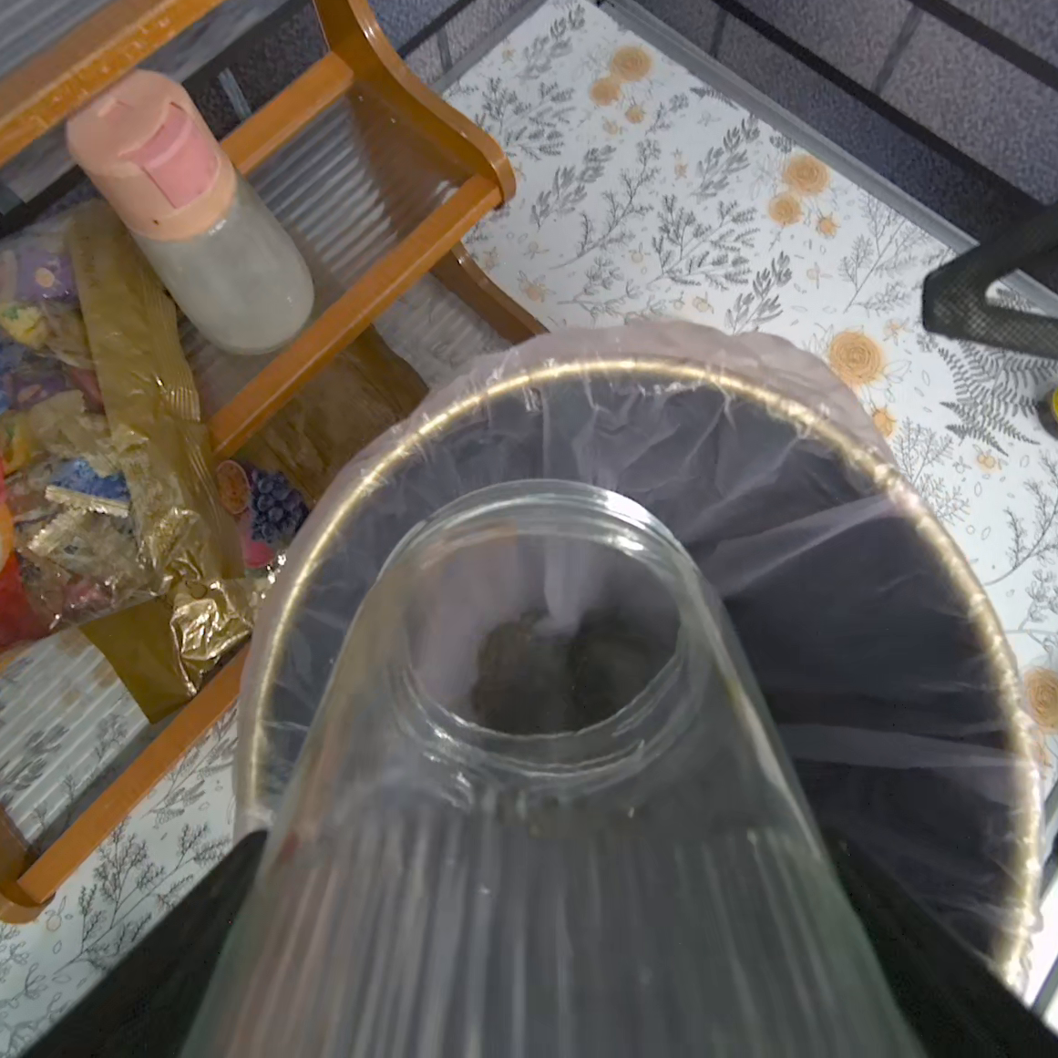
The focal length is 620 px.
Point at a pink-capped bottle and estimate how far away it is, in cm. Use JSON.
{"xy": [142, 144], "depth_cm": 22.9}
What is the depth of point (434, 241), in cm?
34.7
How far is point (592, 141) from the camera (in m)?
0.570
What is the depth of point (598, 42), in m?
0.605
